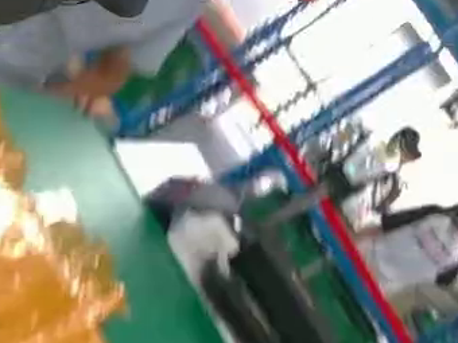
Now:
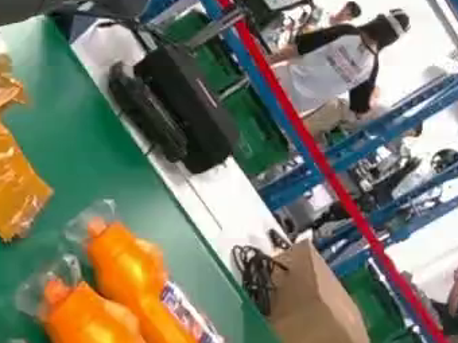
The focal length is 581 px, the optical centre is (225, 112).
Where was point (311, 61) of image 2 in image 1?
[399, 242]
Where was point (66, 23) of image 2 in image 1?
[164, 215]
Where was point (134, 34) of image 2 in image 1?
[229, 226]
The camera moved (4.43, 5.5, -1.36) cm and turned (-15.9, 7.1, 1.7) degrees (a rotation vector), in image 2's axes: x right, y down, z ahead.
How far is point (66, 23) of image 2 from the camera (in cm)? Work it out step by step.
Match in image 1: (164, 215)
Lens distortion: small
Corrected for the turn = (164, 215) rotated by (15.9, -7.1, -1.7) degrees = (91, 56)
Shift in y = 56 - 23 = 33 px
Pixels from centre = 56 - 112 = -56 px
Depth = (focal length × move down - pixels from centre × move ahead) / shift = (581 × 5.5 - (-56) × (-1.36)) / 33 = (3195.5 - 76.16) / 33 = 3119.34 / 33 = 94.5 cm
